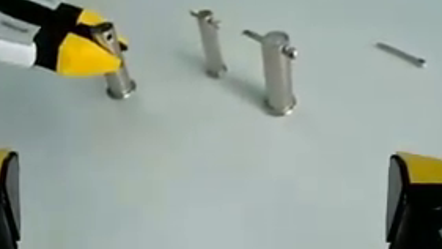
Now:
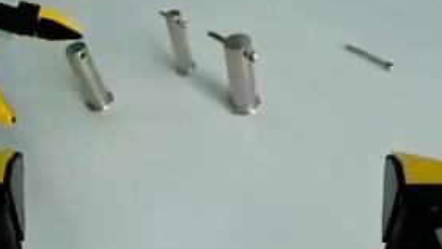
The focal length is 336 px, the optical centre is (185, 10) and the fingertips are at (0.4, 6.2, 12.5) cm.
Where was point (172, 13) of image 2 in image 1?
[203, 13]
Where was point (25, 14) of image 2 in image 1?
[64, 17]
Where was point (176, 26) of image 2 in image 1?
[209, 26]
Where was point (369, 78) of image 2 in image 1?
[402, 75]
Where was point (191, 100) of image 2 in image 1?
[223, 101]
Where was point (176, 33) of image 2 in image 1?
[208, 34]
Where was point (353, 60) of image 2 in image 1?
[385, 58]
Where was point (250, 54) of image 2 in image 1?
[290, 51]
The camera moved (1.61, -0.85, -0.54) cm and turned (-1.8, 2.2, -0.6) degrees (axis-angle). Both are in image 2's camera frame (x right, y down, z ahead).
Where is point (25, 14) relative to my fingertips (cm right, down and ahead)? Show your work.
Match in image 1: (64, 17)
Lens distortion: too large to triangulate
Estimated depth ≈ 28.7 cm
Right of the camera ≈ -14.8 cm
Down from the camera ≈ 0.4 cm
From the fingertips = (right, down, depth) - fingertips = (-14.8, 0.4, 28.7) - (0.4, 6.2, 12.5) = (-15.2, -5.8, 16.2) cm
If I closed now, would that point be between the fingertips? no
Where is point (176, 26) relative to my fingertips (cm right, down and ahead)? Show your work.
Match in image 1: (209, 26)
Lens distortion: small
Corrected for the turn = (209, 26) rotated by (1.8, -2.2, 0.6) degrees = (196, 16)
Disparity in x = 196 - 176 = 20 px
Pixels from centre = 196 - 185 = 11 px
Depth = (focal length × move right - pixels from centre × move ahead) / disparity = (336 × 1.61 - 11 × (-0.54)) / 20 = (540.96 - (-5.94)) / 20 = 546.9 / 20 = 27.3 cm
Right of the camera = (x - centre x) × depth / focal length = (176 - 185) × 27.3 / 336 = -0.7 cm
Down from the camera = (y - centre y) × depth / focal length = (26 - 10) × 27.3 / 336 = 1.3 cm
From the fingertips = (right, down, depth) - fingertips = (-0.7, 1.3, 27.3) - (0.4, 6.2, 12.5) = (-1.1, -4.9, 14.8) cm
If I closed now, would that point be between the fingertips? no
